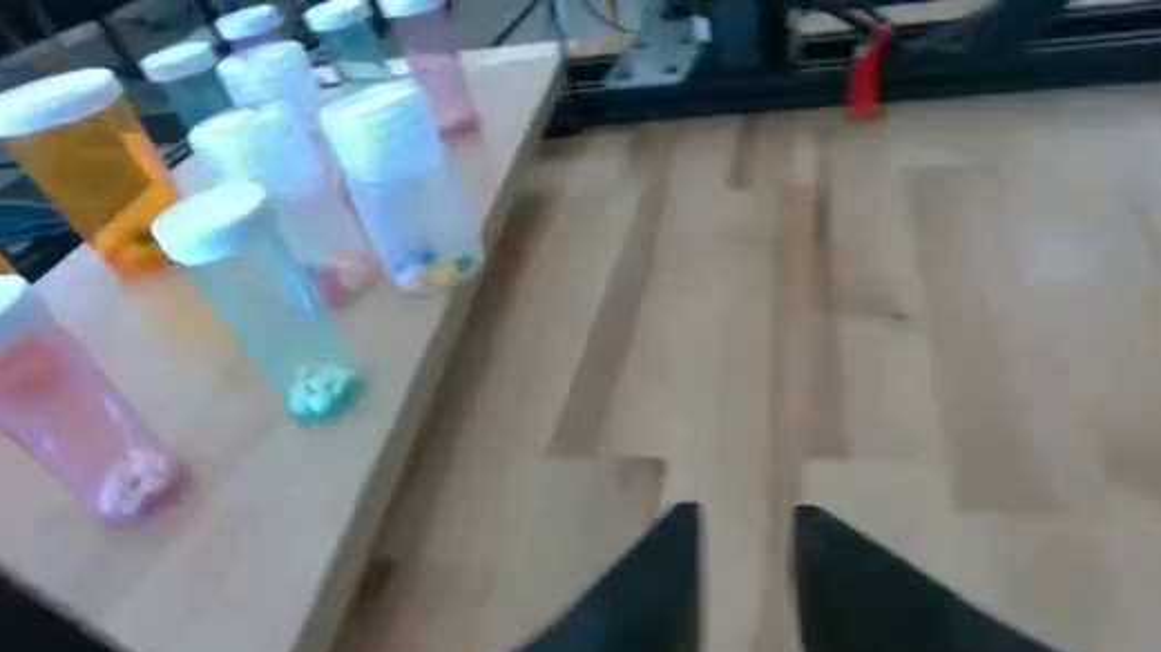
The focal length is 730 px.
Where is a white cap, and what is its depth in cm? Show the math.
Position in the image: (202, 231)
Endpoints: (162, 244), (266, 203)
Span in the image = √((266 − 162)² + (244 − 203)²) = 112 px
Actual span ≈ 2.5 cm
Depth = focal length × actual span ÷ span in the image = 730 × 2.5 ÷ 112 = 16.3 cm
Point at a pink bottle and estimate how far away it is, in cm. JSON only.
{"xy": [39, 389], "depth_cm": 15.9}
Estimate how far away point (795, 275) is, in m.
0.306
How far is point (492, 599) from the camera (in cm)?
20.9
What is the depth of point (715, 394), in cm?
25.9
